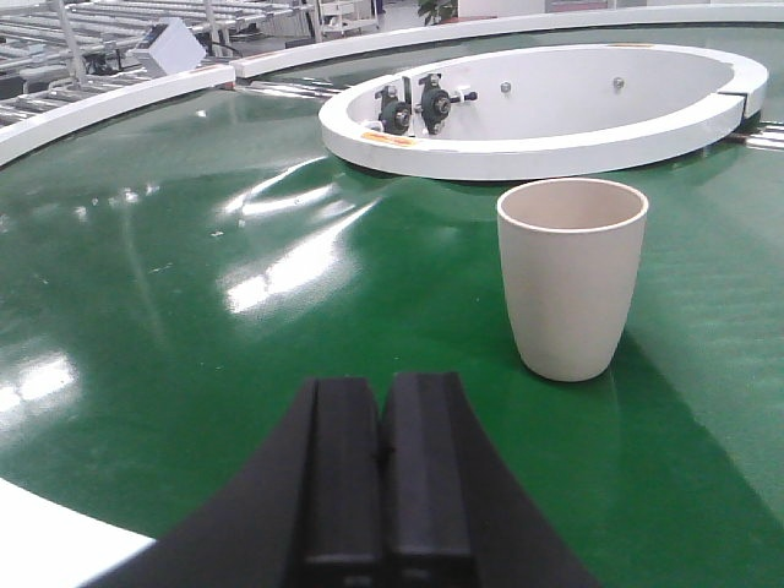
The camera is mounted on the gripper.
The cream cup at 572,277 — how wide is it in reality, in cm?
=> ~7.0 centimeters
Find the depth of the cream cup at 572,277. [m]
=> ~0.309 meters
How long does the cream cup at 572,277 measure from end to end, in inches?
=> ~4.6 inches
